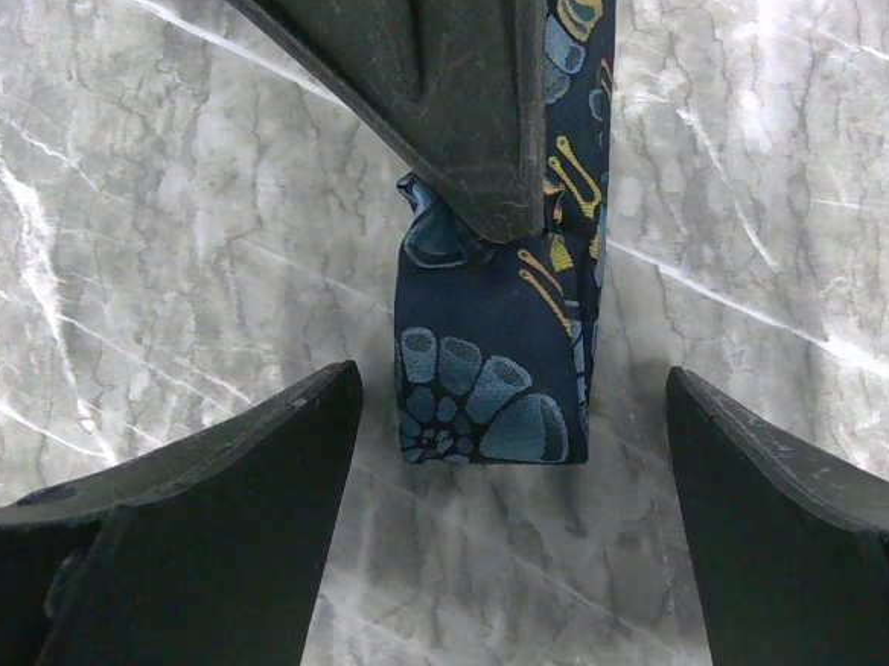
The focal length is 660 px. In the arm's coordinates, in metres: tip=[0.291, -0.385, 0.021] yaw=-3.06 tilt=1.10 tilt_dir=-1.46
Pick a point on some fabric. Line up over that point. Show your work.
Fabric: at (498, 301)
Going straight down, the gripper lands at: (511, 382)
Offset right in the image ≈ -0.001 m
Offset up in the image ≈ 0.013 m
Image right, in the arm's axes = (cos(yaw), sin(yaw)) = (cos(-3.06), sin(-3.06)) = (-0.997, -0.082)
Image up, in the arm's axes = (-sin(yaw), cos(yaw)) = (0.082, -0.997)
Move = offset right × image right + offset up × image up = -0.001 × (-0.997, -0.082) + 0.013 × (0.082, -0.997) = (0.002, -0.013) m
Target = tip + move = (0.291, -0.385) + (0.002, -0.013) = (0.293, -0.398) m
Distance to move = √(0.002² + (-0.013)²) = 0.013 m
Lined up before the move (within 0.02 m)? 0.013 < 0.02, so yes
